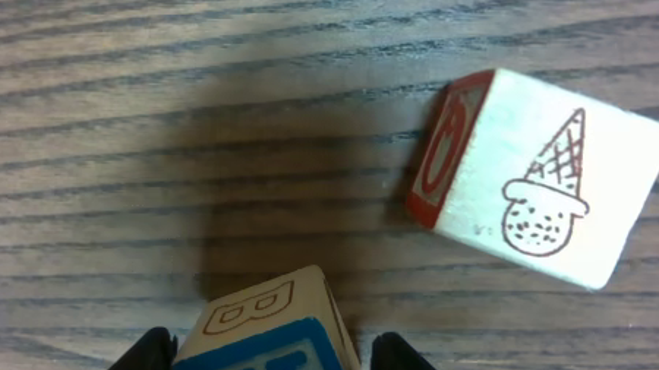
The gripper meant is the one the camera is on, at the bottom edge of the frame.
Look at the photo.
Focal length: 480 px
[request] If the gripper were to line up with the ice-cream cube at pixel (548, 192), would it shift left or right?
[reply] Hmm, right.
